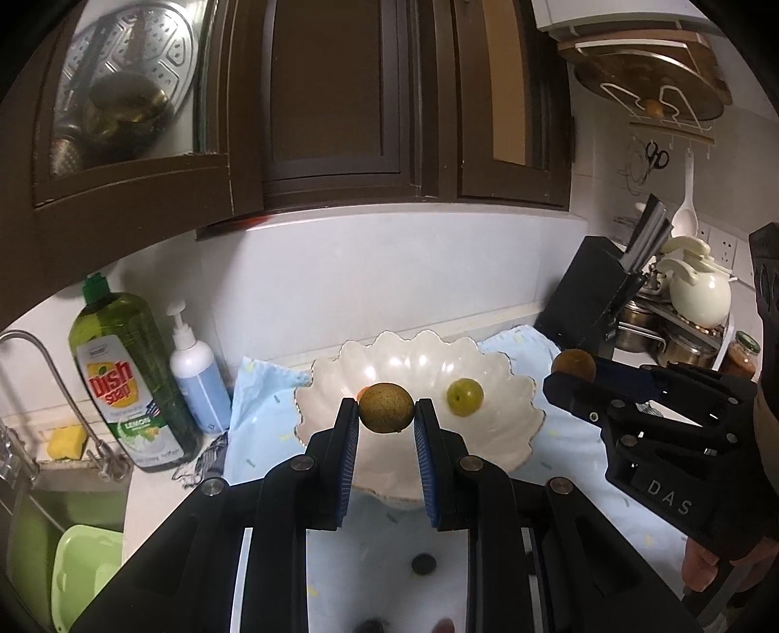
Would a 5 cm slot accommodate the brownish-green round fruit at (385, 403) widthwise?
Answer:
yep
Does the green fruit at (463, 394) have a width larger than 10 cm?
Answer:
nope
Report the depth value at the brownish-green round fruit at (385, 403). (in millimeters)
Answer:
113 mm
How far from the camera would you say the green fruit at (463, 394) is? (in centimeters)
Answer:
35.7 cm
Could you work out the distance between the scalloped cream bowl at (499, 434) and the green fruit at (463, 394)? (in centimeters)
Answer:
6.7 cm
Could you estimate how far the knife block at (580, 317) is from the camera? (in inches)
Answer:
18.1 in
